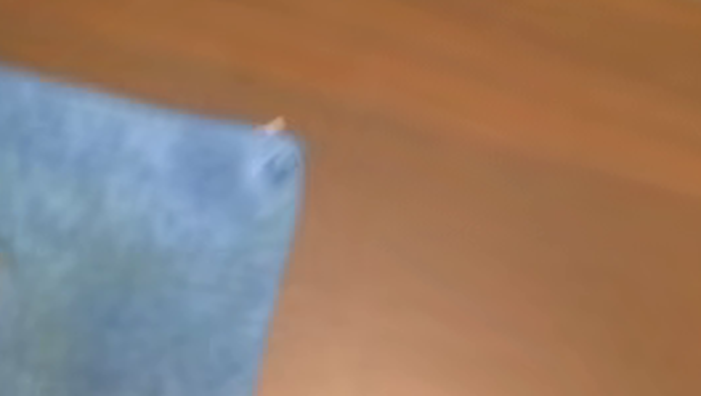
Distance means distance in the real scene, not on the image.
the spot at 91,11 / the spot at 19,11 distance:
3.8 cm
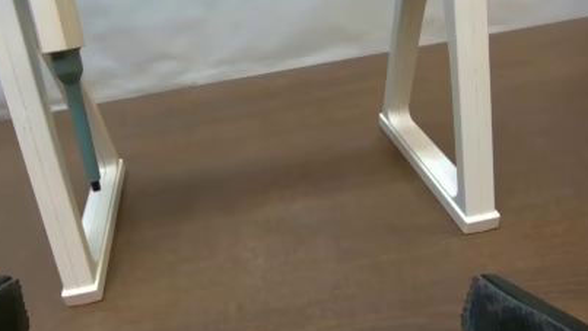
the spot at 32,64 / the spot at 301,279 distance:
22.3 cm
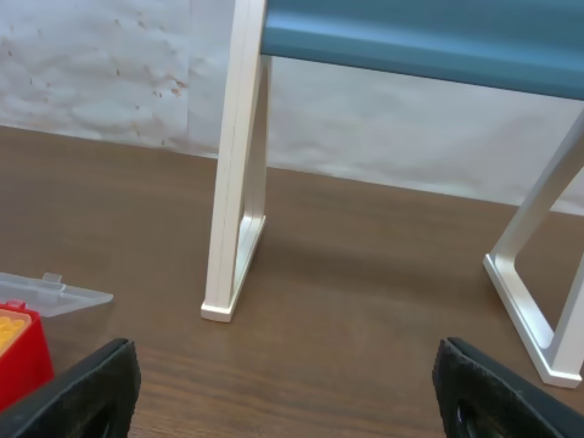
the spot at 411,141 / the spot at 140,420 distance:
50.4 cm
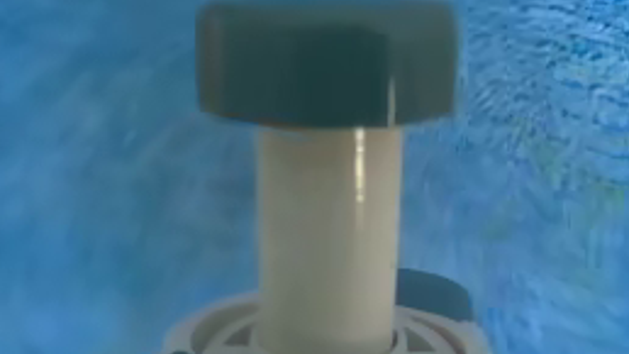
the spot at 203,145 / the spot at 120,279 distance:
4.8 cm
